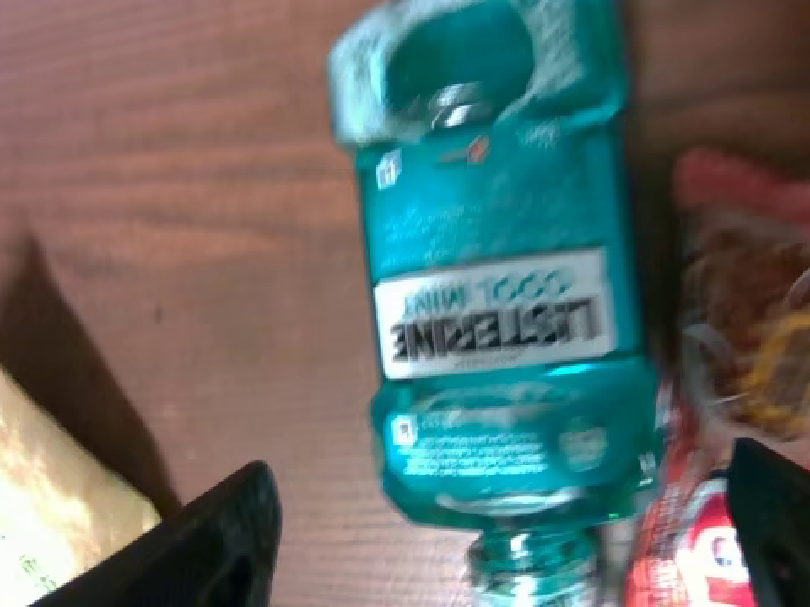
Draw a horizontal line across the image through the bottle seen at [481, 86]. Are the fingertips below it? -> yes
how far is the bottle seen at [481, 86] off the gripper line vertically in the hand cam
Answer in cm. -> 6.4 up
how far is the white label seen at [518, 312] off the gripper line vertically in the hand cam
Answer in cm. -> 1.8 up
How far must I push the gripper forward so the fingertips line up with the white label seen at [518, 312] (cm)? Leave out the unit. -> 3.8
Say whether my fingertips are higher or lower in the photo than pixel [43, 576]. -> higher
